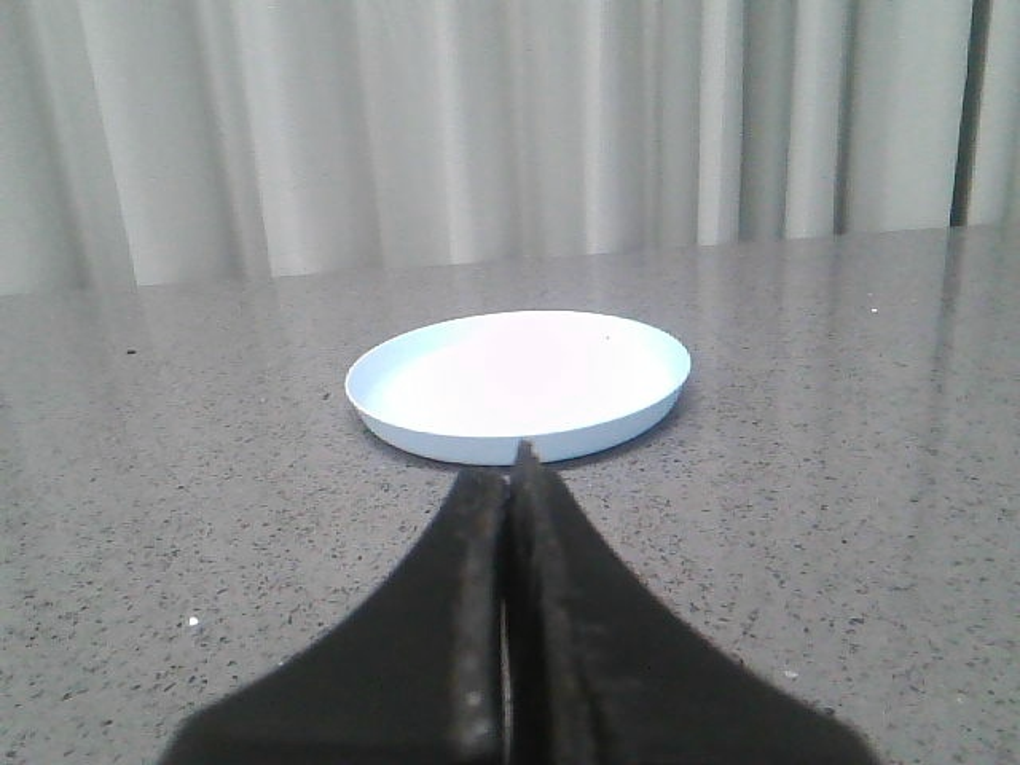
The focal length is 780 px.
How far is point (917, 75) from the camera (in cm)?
72.4
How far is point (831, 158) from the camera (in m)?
0.748
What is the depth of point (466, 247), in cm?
74.8
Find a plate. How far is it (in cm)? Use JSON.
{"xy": [521, 384], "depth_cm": 44.7}
